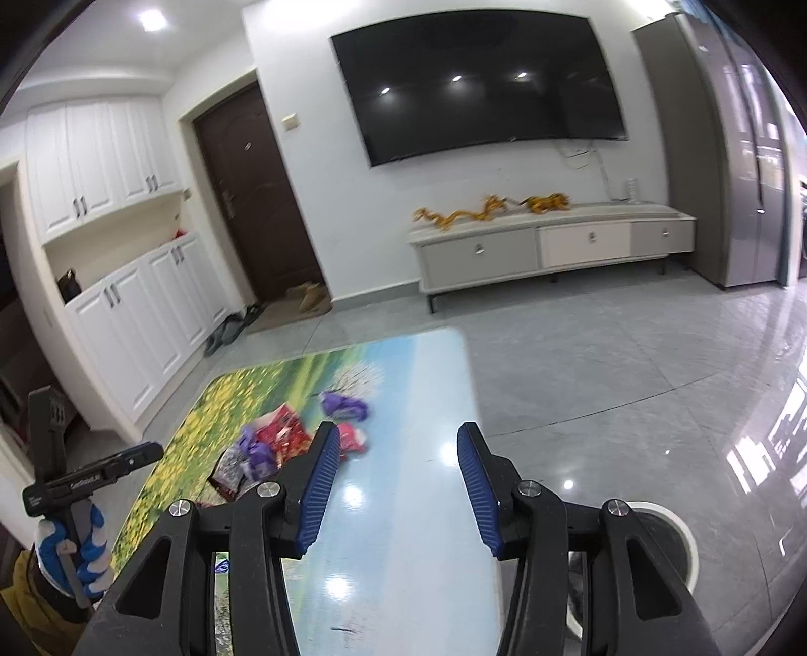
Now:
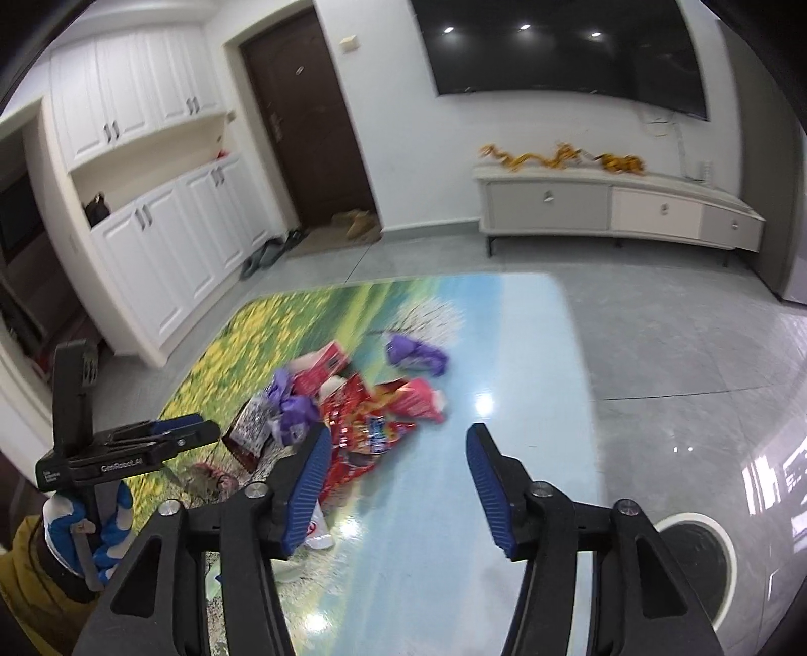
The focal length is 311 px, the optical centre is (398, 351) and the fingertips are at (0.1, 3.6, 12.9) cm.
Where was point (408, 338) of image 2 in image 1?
[338, 395]
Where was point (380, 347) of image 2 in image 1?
[319, 405]
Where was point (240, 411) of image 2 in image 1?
[219, 459]
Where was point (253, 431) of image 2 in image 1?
[230, 473]
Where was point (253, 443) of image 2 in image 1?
[231, 481]
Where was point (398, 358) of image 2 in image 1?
[331, 410]
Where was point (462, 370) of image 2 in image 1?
[380, 414]
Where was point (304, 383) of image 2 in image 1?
[265, 436]
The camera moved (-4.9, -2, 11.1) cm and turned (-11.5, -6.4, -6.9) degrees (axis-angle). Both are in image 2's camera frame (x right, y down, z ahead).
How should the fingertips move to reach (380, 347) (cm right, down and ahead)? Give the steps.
Same point in image 1: (319, 405)
Lens distortion: too large to triangulate
Depth ~ 37.7 cm
Right of the camera = (x - centre x) * depth / focal length = (380 - 398) * 37.7 / 311 = -2.2 cm
Down from the camera = (y - centre y) * depth / focal length = (347 - 351) * 37.7 / 311 = -0.5 cm
From the fingertips = (right, down, depth) - fingertips = (-2.2, -0.5, 37.7) - (0.1, 3.6, 12.9) = (-2.3, -4.1, 24.8) cm
Is that point where the fingertips would close? no
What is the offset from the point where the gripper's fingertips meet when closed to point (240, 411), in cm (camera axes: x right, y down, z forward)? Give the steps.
Same point in image 1: (219, 459)
Lens distortion: too large to triangulate
Depth ~ 29.3 cm
Right of the camera ~ -16.6 cm
Down from the camera ~ 6.2 cm
From the fingertips = (right, down, depth) - fingertips = (-16.6, 6.2, 29.3) - (0.1, 3.6, 12.9) = (-16.7, 2.6, 16.4) cm
Is that point where the fingertips would close? no
